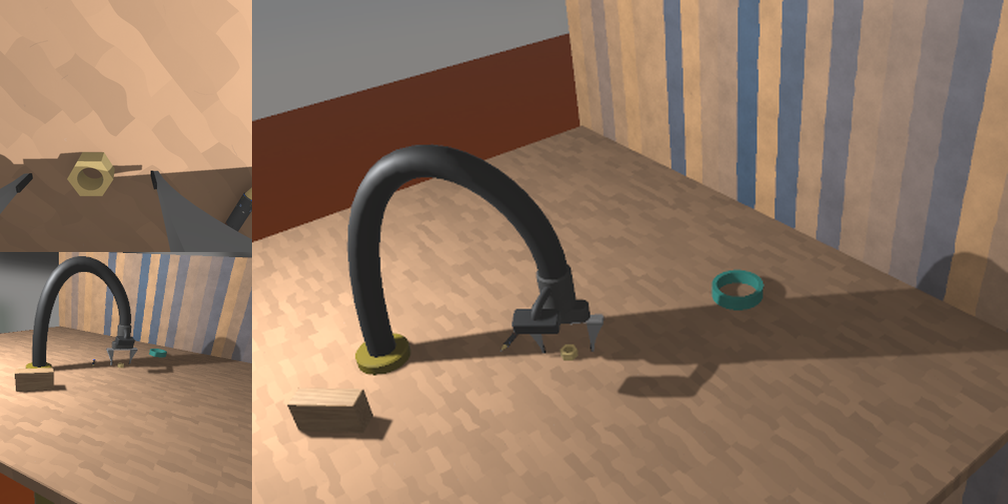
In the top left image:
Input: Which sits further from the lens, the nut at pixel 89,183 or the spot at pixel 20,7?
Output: nut at pixel 89,183
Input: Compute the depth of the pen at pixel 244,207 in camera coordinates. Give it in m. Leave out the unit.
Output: 0.129
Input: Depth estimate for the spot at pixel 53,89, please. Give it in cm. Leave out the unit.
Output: 11.5
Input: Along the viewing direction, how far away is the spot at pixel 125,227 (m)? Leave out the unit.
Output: 0.147
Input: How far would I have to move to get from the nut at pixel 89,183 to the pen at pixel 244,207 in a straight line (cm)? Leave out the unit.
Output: 11.3
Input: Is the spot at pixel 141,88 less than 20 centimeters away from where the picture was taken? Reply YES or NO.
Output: YES.
